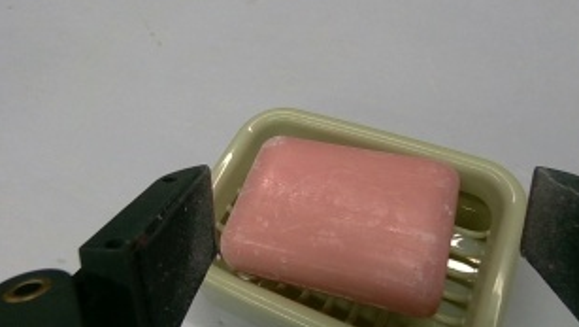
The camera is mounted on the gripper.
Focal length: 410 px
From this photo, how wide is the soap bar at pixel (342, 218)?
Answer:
~5.1 cm.
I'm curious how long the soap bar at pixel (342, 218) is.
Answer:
~7.4 cm.
